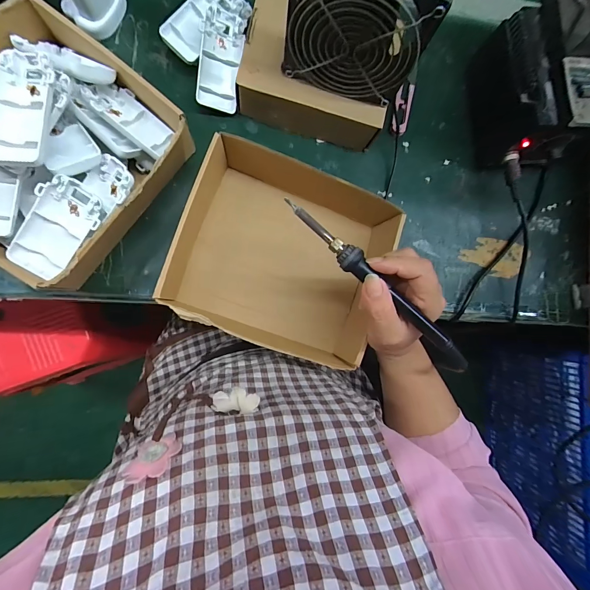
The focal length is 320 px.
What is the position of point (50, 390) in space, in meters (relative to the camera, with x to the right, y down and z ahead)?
(-0.776, 0.305, 1.011)

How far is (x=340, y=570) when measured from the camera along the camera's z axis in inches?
7.12

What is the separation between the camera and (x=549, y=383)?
2.923 feet

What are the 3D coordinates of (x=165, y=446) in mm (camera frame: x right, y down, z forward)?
(-94, 110, 231)

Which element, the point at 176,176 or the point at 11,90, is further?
the point at 176,176

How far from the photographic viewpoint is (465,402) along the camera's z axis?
117.0cm

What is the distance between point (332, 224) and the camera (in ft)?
1.31

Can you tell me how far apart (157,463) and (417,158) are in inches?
16.95

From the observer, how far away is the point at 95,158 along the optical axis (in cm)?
28.9

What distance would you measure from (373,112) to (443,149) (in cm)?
12.9

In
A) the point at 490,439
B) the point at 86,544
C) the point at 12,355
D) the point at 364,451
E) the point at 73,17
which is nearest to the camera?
the point at 86,544

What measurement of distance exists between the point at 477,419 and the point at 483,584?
115.4cm

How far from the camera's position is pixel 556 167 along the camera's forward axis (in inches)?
16.91

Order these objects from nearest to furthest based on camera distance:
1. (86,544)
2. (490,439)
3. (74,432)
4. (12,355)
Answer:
1. (86,544)
2. (12,355)
3. (74,432)
4. (490,439)

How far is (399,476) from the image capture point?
0.752ft

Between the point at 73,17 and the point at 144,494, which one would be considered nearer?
the point at 144,494

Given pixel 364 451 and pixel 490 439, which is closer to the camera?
pixel 364 451

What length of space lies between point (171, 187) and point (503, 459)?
1261 mm

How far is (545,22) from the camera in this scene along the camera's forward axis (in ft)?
1.11

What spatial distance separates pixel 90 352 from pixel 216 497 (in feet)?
1.74

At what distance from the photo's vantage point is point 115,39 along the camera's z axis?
362 millimetres

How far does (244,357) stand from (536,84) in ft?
1.47

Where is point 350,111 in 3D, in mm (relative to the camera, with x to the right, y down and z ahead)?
(61, -200, 348)
